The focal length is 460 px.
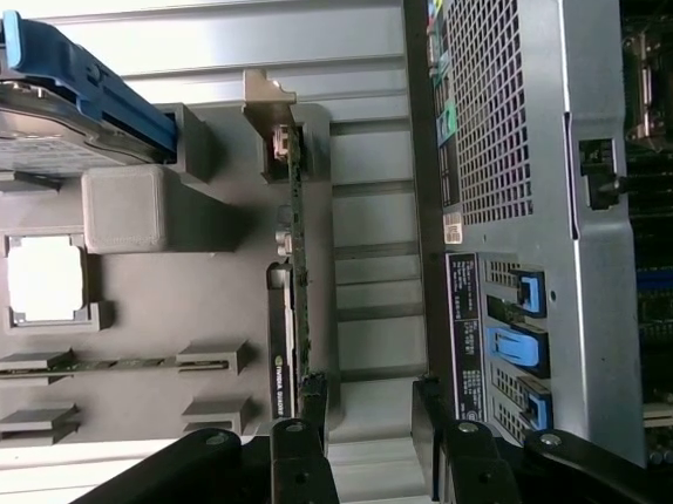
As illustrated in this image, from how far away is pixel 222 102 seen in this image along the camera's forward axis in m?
0.299

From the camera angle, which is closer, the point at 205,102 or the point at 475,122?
the point at 475,122

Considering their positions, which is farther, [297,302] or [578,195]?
[297,302]

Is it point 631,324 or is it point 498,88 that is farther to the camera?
point 498,88

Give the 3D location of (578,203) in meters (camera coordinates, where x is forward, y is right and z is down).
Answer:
(0.128, 0.068, -0.014)

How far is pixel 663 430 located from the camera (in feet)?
0.900

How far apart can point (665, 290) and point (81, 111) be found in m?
0.321

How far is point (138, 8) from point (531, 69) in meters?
0.262

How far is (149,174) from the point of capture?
0.152 metres

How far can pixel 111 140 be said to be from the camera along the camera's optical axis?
208mm

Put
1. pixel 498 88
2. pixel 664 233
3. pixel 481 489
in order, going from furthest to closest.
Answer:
pixel 664 233
pixel 498 88
pixel 481 489

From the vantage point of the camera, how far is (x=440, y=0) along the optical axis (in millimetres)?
249

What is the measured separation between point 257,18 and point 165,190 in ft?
0.629

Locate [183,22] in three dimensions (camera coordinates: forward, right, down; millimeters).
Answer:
(298, -98, -147)

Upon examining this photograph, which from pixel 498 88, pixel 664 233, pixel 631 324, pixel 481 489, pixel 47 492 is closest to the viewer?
pixel 481 489

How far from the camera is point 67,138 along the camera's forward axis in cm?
19.1

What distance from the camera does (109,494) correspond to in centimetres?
8.0

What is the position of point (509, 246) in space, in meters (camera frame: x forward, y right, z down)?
(0.178, 0.067, -0.002)

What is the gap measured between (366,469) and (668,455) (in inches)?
7.32

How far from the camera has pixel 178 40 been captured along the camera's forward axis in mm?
298

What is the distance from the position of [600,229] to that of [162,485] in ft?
0.408

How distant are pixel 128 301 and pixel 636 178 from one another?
32.3cm

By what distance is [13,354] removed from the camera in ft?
0.947
